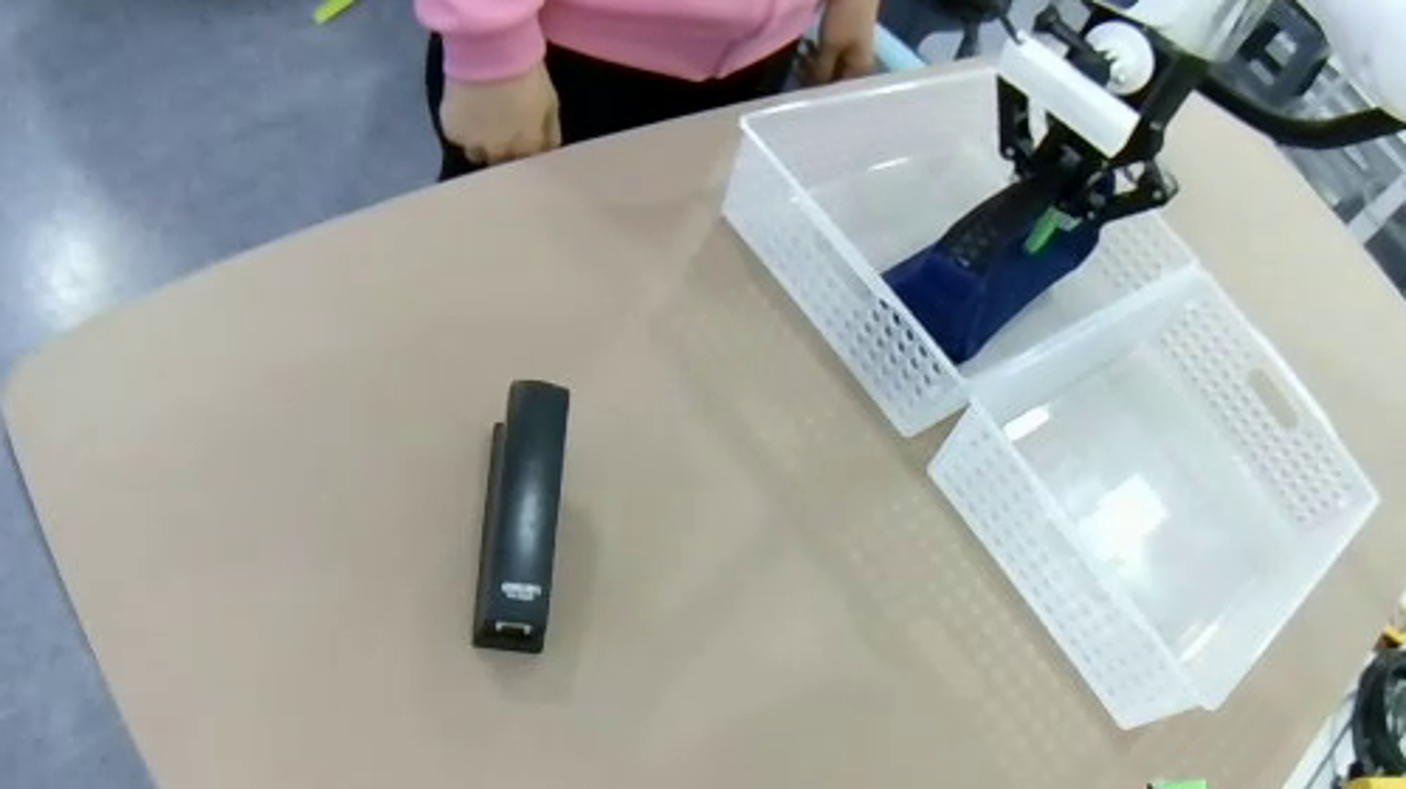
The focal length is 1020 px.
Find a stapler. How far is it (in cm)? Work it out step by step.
Location: (519, 514)
Edge pixels: (508, 648), (534, 382)
Span in the image = sqrt((534 - 508)^2 + (648 - 382)^2) = 267 px
Actual span: about 12.0 cm
Depth = focal length * actual span / span in the image = 1020 * 12.0 / 267 = 45.8 cm
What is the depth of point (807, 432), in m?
0.574
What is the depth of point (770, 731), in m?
0.485
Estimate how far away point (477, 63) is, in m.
0.628
